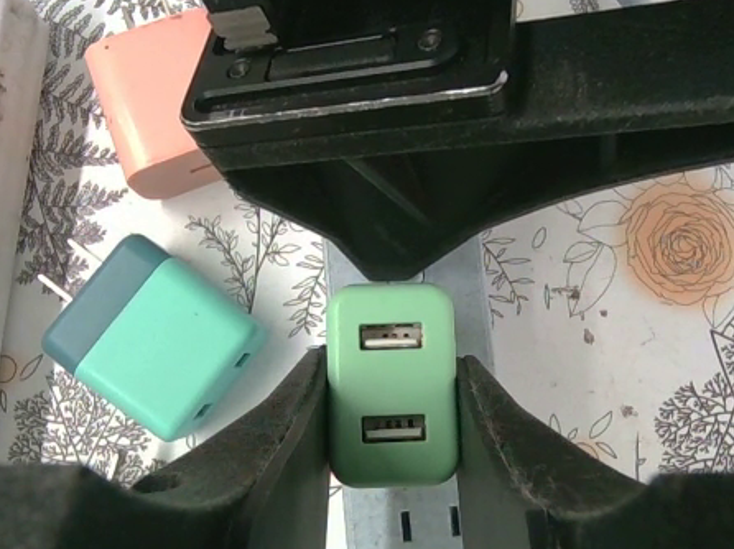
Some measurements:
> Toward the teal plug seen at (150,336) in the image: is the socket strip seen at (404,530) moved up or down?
up
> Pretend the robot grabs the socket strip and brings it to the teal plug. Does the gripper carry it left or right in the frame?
left
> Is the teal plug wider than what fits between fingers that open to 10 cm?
no
